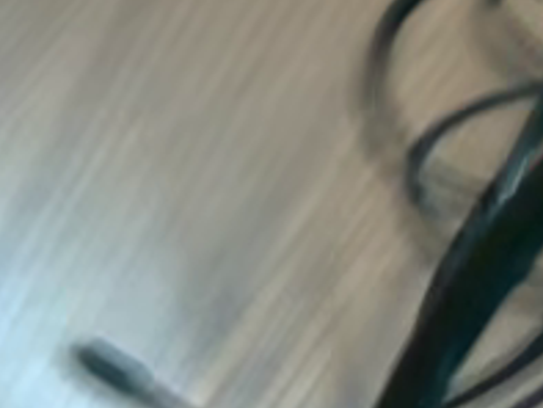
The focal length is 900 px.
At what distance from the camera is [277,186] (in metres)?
0.408

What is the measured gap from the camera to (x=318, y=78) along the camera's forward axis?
17.00 inches

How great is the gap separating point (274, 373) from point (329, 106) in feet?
0.429

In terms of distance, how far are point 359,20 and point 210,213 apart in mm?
130

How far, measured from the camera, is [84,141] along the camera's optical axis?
1.274 feet

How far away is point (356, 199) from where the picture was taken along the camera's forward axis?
0.417m

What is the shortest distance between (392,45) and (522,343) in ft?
0.524

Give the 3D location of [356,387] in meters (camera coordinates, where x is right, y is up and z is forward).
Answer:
(0.038, -0.081, 0.388)

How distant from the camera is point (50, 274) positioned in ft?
1.205

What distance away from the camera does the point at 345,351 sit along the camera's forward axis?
39.2cm

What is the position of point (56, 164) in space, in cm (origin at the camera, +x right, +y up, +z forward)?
(-8.9, 1.6, 38.2)

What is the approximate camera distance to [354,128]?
42.9cm

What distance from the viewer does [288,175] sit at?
411 millimetres

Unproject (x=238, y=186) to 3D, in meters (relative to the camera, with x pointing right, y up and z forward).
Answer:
(-0.014, 0.007, 0.402)

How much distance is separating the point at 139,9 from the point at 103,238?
10.9cm

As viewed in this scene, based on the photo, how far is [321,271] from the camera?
40.0 centimetres

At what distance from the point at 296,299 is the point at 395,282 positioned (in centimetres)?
4.9
